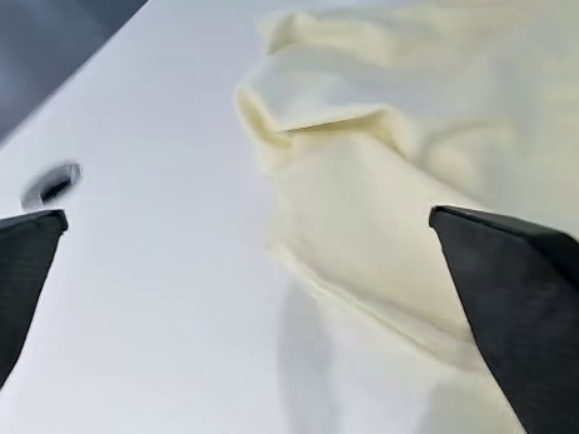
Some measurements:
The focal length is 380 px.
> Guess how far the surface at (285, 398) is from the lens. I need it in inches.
6
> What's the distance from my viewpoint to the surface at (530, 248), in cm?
6
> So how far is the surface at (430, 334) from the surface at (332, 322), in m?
0.04
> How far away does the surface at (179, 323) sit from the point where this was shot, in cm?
20
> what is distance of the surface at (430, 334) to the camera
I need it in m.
0.17
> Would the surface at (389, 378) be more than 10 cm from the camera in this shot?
Yes
